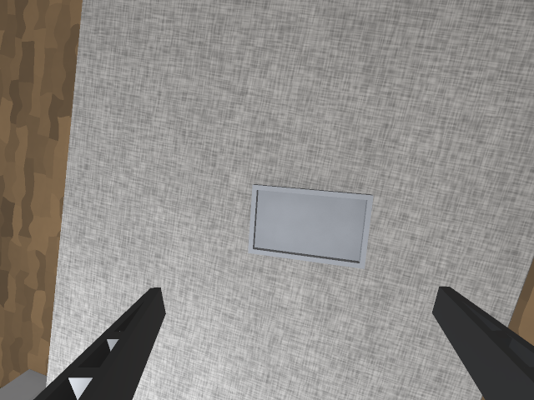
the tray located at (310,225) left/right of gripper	Right
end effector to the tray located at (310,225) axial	17.2 cm
